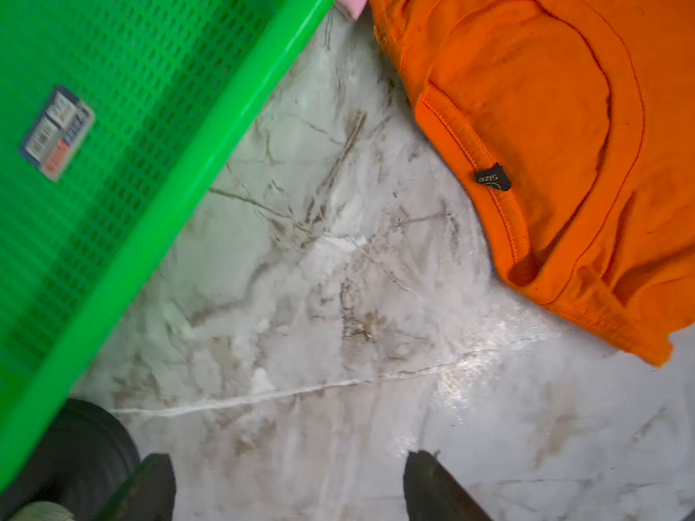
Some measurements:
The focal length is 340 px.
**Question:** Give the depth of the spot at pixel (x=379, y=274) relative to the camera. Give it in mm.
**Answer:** around 243 mm

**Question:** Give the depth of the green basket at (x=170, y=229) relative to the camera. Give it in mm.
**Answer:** around 142 mm

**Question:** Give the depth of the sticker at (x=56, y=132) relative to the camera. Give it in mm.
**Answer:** around 213 mm

